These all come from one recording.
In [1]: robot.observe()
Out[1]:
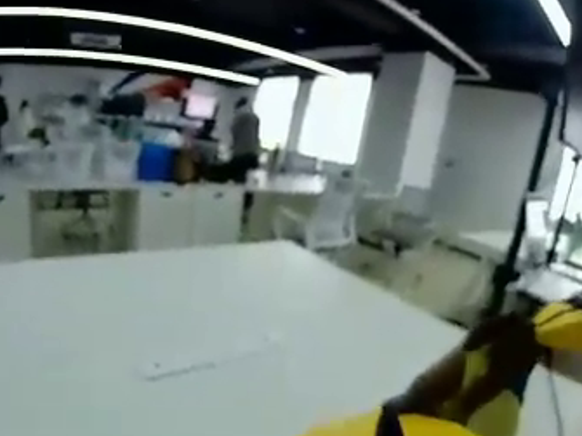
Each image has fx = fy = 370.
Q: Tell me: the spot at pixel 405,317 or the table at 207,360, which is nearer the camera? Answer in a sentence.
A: I'd say the table at 207,360.
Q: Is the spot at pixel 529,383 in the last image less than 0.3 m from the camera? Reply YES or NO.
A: NO
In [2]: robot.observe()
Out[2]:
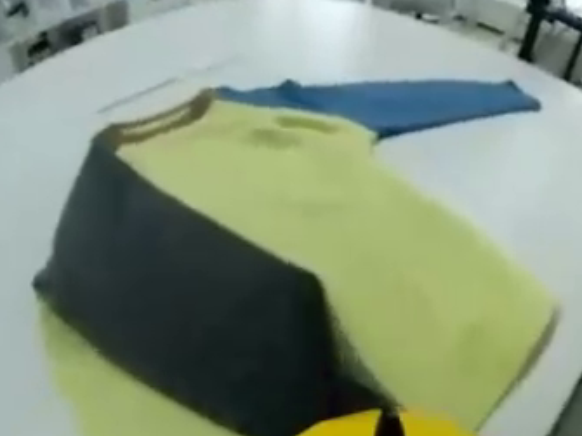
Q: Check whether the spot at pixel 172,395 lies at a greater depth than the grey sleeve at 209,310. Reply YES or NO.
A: NO
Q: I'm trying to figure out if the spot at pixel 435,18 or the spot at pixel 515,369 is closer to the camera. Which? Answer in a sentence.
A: It looks like the spot at pixel 515,369 is nearer.
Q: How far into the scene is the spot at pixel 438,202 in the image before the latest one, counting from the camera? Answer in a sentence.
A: It's about 5.18 m away.
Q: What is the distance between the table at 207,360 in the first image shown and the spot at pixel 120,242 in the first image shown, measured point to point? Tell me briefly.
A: Roughly 2.51 m in a straight line.
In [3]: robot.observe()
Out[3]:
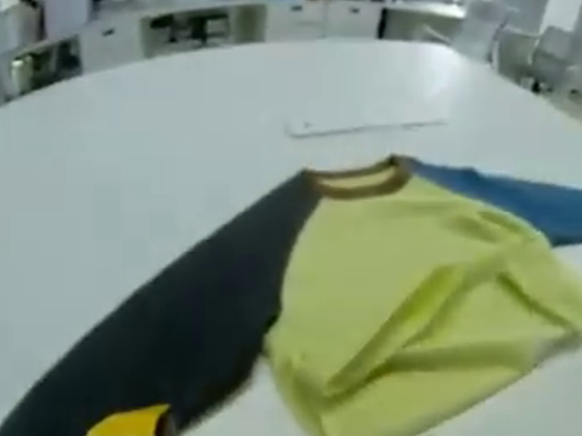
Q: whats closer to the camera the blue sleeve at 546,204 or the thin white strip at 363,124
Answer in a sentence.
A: The closer one is the blue sleeve.
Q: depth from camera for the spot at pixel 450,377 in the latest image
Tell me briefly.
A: Approximately 0.23 m.
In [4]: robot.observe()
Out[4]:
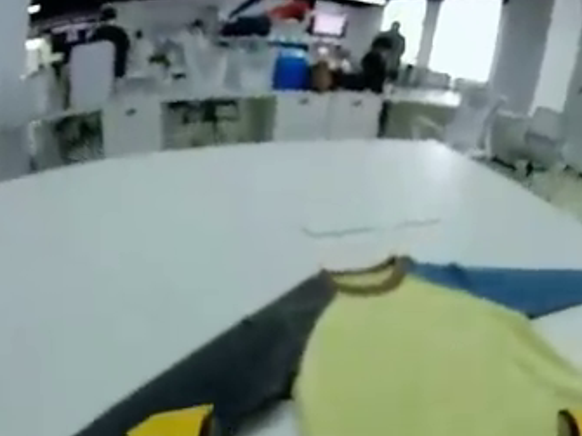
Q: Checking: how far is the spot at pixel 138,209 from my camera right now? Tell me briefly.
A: Roughly 0.74 m from the viewpoint.
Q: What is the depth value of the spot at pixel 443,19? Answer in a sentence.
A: It's roughly 5.62 m from the lens.
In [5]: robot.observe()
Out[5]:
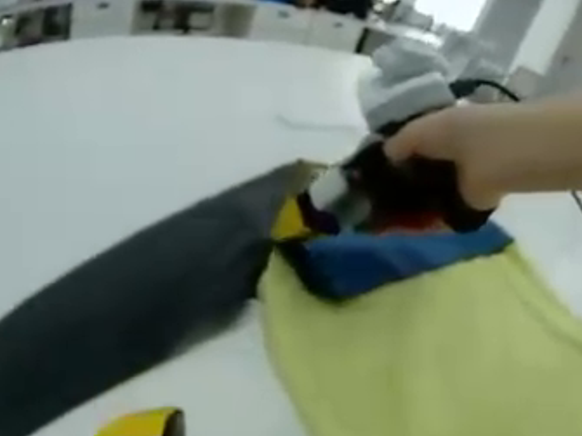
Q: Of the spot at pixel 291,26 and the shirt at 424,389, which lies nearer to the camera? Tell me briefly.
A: The shirt at 424,389, by the look of it.
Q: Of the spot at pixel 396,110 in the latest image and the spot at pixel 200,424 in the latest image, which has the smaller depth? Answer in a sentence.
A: The closer one is the spot at pixel 200,424 in the latest image.
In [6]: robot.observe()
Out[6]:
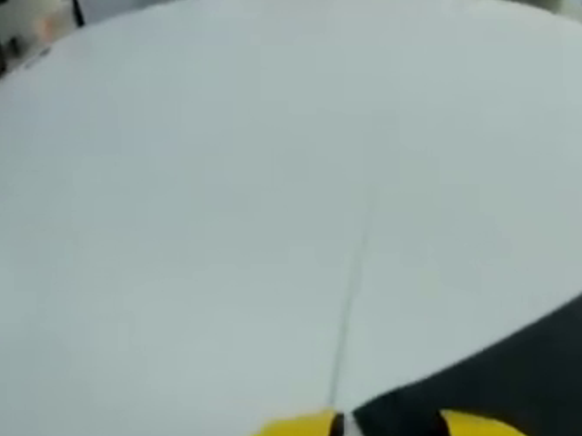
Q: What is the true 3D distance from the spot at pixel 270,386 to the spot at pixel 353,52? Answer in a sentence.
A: It's about 0.35 m.
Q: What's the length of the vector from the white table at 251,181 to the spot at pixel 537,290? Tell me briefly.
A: About 0.16 m apart.
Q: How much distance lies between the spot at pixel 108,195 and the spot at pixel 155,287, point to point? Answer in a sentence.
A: It comes to 0.10 m.
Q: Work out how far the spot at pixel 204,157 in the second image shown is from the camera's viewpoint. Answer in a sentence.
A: The camera is 0.33 m from the spot at pixel 204,157 in the second image shown.
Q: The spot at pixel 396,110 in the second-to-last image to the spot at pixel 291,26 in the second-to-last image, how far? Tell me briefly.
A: Close to 2.34 m.
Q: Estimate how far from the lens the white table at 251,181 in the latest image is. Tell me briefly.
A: Depth: 0.22 m.
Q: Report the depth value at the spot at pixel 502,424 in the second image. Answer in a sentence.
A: I'd estimate 0.15 m.
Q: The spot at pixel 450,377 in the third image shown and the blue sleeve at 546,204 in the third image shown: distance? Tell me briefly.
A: Approximately 0.31 m.
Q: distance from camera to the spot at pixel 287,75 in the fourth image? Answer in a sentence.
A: I'd say 2.53 m.
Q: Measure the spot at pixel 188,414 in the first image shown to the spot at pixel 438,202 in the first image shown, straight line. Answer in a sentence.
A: I get 5.28 m.
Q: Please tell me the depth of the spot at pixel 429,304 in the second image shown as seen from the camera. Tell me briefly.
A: Looks like 0.20 m.
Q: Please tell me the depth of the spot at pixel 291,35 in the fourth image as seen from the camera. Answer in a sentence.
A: I'd estimate 5.87 m.
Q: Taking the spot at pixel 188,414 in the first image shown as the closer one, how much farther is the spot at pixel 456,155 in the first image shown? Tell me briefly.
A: by 4.48 m
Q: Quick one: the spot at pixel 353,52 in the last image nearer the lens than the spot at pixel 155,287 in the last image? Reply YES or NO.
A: NO
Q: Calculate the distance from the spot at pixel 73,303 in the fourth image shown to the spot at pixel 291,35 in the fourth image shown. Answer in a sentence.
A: I'd say 6.31 m.
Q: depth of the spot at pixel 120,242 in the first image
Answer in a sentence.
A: It's about 2.78 m away.
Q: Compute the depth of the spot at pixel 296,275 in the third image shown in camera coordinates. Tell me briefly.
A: Somewhere near 0.31 m.
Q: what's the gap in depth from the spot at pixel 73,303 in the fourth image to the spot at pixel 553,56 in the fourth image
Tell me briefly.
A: Looks like 2.83 m.
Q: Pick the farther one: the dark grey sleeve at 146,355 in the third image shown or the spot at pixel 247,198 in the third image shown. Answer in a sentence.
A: The spot at pixel 247,198 in the third image shown is deeper.
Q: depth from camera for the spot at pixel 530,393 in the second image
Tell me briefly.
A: About 0.15 m from the camera.
